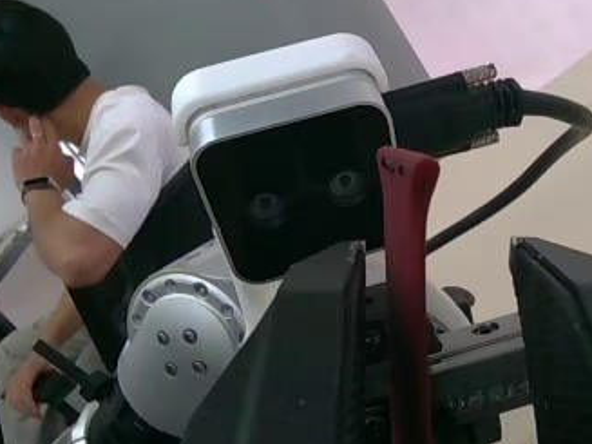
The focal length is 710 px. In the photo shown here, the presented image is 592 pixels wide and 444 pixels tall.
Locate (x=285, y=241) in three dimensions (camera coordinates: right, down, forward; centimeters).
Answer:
(-0.2, 0.4, 16.0)

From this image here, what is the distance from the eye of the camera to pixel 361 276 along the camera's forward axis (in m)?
0.086

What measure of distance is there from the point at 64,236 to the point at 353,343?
1099 mm

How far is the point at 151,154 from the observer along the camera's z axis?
1.175 metres

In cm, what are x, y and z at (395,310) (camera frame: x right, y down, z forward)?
(1.5, 1.3, 10.7)

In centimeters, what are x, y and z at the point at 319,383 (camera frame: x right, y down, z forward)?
(0.2, 1.5, 6.6)

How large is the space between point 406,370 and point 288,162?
0.060 metres

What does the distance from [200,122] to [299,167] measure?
0.023m

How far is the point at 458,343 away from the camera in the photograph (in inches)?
6.17

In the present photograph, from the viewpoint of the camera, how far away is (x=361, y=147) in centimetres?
15.0

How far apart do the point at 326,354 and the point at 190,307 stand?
0.185 m

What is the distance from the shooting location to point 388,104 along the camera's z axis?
165 mm

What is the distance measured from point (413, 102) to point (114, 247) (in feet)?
3.341

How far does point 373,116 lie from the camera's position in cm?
14.6

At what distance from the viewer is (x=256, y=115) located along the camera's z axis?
0.483 feet

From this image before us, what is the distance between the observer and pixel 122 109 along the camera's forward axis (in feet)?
3.847

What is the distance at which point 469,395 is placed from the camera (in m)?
0.142
